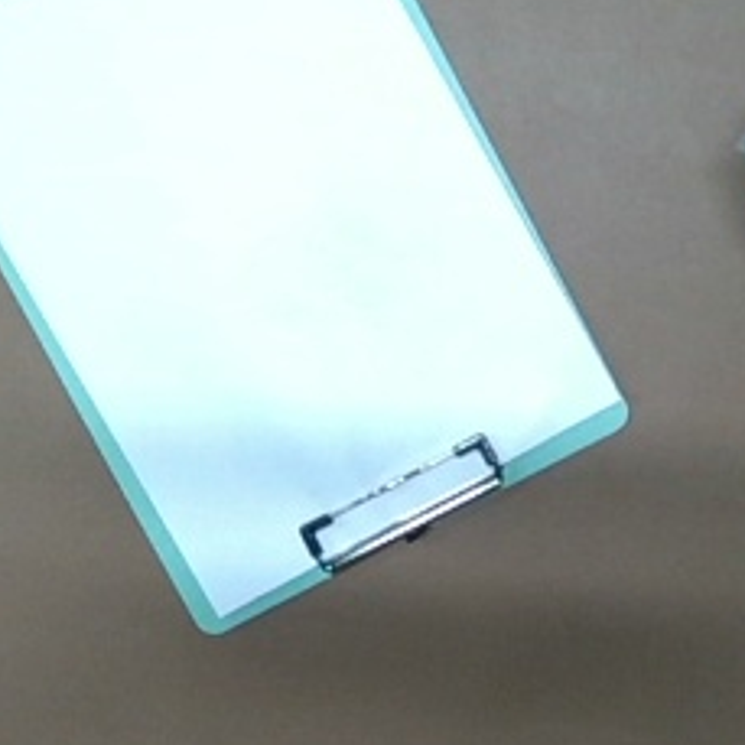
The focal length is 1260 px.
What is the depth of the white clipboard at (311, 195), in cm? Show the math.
Actual size ≈ 21.8 cm
Edge pixels: (43, 337), (469, 112)
Size in pixels = √((469 - 43)² + (337 - 112)²) = 482 px
Depth = focal length · actual size / size in pixels = 1260 · 21.8 / 482 = 57.0 cm
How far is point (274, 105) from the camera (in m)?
0.561
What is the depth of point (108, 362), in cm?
57.6
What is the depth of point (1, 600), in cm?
58.9
